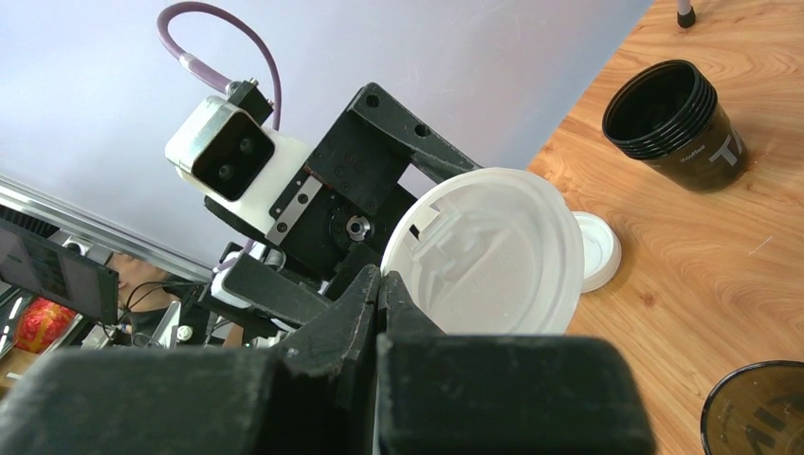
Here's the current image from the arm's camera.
what length is the cup at column 668, row 127 -> 14.0 centimeters
Which one is more in the foreground, the white lid at column 601, row 242 or the cup at column 668, row 127? -> the cup
Can you estimate how far the white lid at column 601, row 242 is from the cup at column 668, row 127? -> 15.3 centimeters
